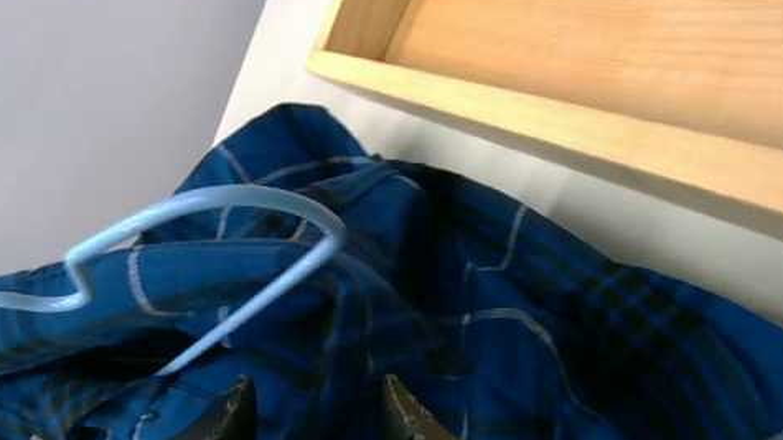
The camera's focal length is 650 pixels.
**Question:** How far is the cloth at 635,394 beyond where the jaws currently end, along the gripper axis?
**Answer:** about 1.2in

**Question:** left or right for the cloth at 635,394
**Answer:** right

